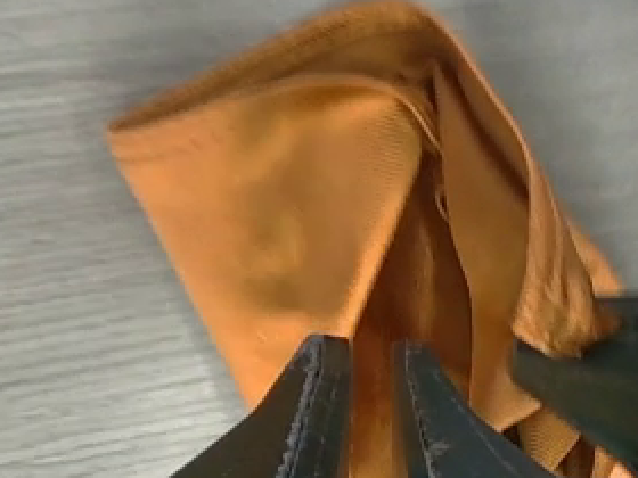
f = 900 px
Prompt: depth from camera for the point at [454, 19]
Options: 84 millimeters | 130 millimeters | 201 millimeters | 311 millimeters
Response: 201 millimeters

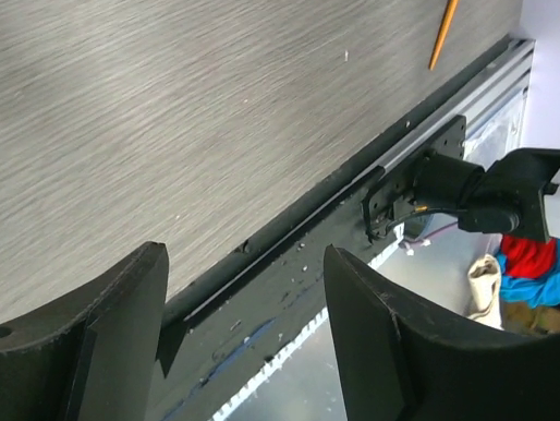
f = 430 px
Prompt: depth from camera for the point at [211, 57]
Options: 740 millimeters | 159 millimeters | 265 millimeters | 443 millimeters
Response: 265 millimeters

